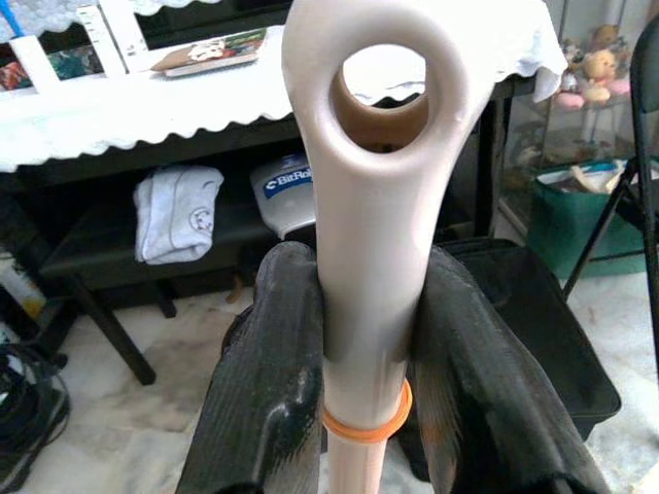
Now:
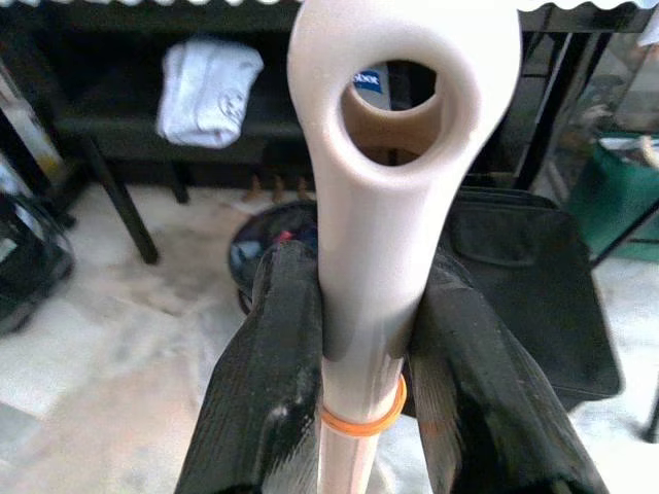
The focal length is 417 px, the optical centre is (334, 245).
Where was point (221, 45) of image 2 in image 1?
[184, 171]
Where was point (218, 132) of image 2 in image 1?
[193, 246]
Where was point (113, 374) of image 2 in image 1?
out of view
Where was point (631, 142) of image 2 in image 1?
[565, 173]
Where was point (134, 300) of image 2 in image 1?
[135, 425]
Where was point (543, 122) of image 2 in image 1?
[481, 171]
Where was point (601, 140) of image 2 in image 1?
[539, 177]
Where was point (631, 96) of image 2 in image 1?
[553, 134]
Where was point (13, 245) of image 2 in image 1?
[7, 396]
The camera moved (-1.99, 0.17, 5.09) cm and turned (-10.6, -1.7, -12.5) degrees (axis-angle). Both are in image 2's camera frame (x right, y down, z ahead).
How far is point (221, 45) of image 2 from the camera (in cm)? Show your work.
Match in image 1: (184, 171)
Lens distortion: small
With the camera's turn undone = (184, 171) rotated by (10.6, 1.7, 12.5) degrees = (218, 58)
Disparity in y = 58 − 45 = 13 px
Pixels from centre = 58 − 245 = -187 px
Depth = (focal length × move down − pixels from centre × move ahead) ÷ disparity = (417 × 0.17 − (-187) × 5.09) ÷ 13 = (70.89 − (-951.83)) ÷ 13 = 1022.72 ÷ 13 = 78.7 cm
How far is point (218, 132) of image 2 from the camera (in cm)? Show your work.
Match in image 1: (193, 246)
Lens distortion: small
With the camera's turn undone = (193, 246) rotated by (10.6, 1.7, 12.5) degrees = (215, 139)
Disparity in y = 139 − 132 = 7 px, too small to triangulate
Depth by eye ≈ 73.2 cm
